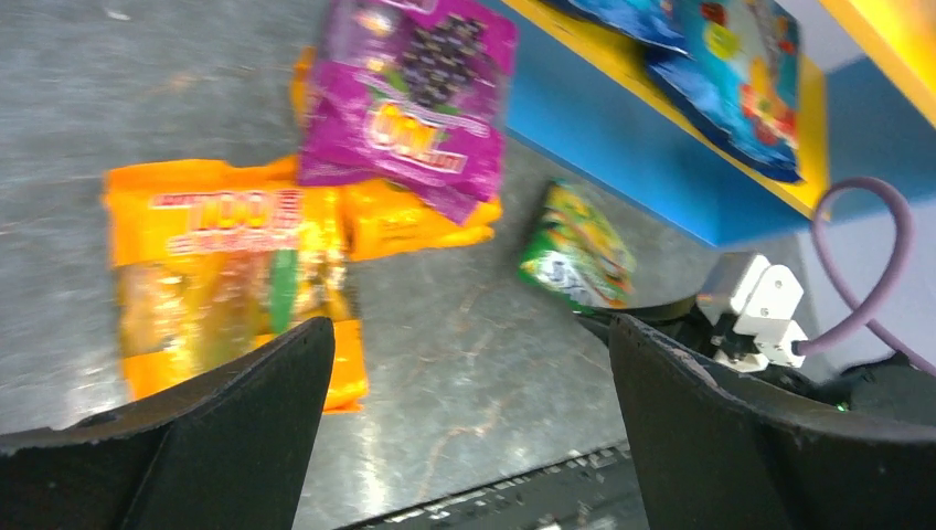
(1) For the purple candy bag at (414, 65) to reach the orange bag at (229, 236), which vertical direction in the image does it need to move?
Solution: down
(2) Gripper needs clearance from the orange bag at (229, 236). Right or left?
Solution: right
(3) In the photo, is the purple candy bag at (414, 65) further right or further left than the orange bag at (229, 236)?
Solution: right
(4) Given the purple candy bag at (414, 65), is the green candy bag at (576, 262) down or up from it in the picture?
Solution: down
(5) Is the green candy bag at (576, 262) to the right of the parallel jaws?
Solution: Yes
